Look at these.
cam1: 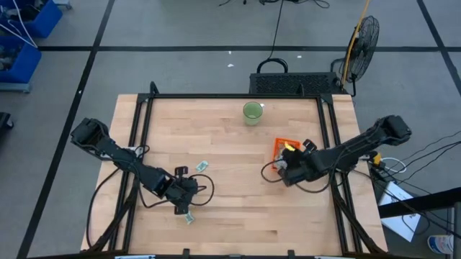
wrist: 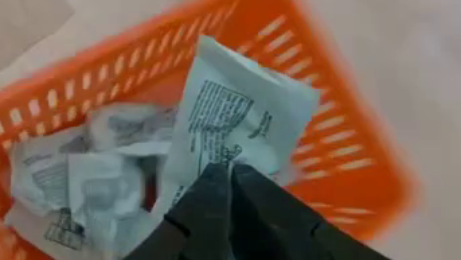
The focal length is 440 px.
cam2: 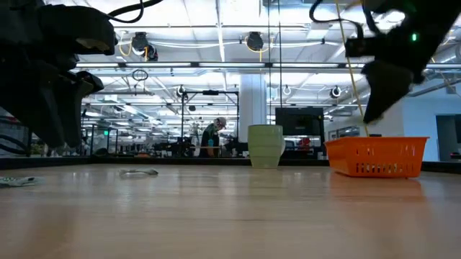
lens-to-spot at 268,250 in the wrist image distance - 8 cm
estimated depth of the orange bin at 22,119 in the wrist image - 15 cm
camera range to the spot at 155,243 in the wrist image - 7 cm
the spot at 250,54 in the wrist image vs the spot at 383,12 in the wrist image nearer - the spot at 250,54 in the wrist image
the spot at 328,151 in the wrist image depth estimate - 21 cm
